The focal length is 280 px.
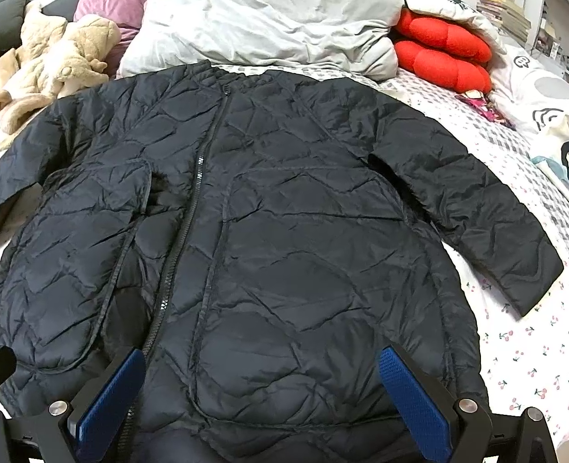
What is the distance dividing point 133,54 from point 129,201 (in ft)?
1.840

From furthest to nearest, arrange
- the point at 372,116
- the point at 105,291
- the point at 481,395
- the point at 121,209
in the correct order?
the point at 372,116 > the point at 121,209 > the point at 105,291 > the point at 481,395

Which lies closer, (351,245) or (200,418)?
(200,418)

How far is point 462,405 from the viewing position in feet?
0.198

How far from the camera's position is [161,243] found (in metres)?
0.303

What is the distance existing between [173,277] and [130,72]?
65.7 centimetres

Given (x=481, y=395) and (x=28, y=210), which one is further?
(x=28, y=210)

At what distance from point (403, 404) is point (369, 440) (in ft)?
0.477

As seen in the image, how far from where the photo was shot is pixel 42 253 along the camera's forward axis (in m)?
0.269

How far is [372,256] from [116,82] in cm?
58.7

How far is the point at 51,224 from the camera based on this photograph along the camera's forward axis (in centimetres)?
29.9

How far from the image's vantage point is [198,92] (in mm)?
484

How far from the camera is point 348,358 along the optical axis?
8.66 inches

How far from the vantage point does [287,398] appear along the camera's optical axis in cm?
19.7

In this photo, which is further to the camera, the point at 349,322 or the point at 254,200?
the point at 254,200

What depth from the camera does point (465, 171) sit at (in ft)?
1.128

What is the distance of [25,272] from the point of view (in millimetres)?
248

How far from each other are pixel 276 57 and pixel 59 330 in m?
0.720

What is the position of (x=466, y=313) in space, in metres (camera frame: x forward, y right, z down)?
(0.225, 0.181, 0.074)

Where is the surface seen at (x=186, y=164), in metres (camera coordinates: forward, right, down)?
(0.384, -0.140, -0.100)

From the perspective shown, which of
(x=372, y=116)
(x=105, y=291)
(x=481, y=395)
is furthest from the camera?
(x=372, y=116)

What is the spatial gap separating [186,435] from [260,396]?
72mm

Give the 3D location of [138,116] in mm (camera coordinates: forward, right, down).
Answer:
(443, -265, -223)
